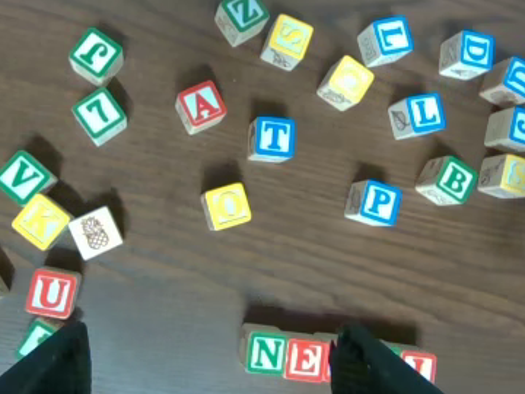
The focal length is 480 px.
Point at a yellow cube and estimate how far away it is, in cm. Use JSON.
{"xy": [40, 223], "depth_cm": 33.6}
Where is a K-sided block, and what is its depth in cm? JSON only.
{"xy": [95, 57], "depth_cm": 35.3}
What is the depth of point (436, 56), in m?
0.43
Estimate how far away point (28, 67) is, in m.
0.37
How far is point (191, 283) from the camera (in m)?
0.38
